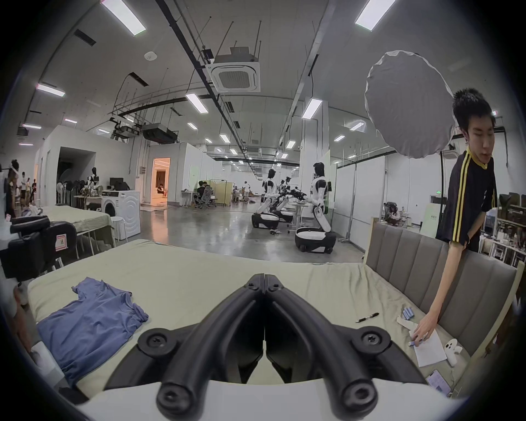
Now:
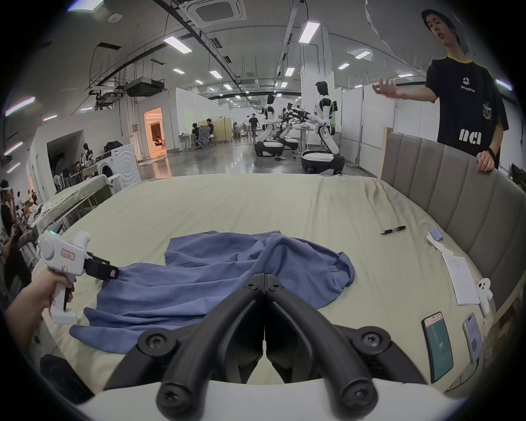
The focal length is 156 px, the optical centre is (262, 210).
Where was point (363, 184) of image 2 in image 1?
[349, 272]
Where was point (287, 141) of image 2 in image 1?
[283, 213]
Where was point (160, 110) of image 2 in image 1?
[169, 160]
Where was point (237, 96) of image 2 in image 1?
[241, 161]
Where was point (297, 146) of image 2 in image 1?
[291, 219]
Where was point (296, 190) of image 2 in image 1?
[289, 283]
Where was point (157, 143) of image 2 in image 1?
[159, 190]
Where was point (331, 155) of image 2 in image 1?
[323, 234]
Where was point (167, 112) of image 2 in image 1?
[175, 164]
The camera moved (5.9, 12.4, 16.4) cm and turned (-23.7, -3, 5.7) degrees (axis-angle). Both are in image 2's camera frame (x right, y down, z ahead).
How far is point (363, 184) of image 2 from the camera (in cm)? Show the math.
Match in image 1: (349, 272)
Lens distortion: too large to triangulate
Estimated depth ≈ 78.8 cm
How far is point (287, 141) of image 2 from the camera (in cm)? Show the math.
Match in image 1: (283, 213)
Lens distortion: too large to triangulate
Estimated depth ≈ 446.5 cm
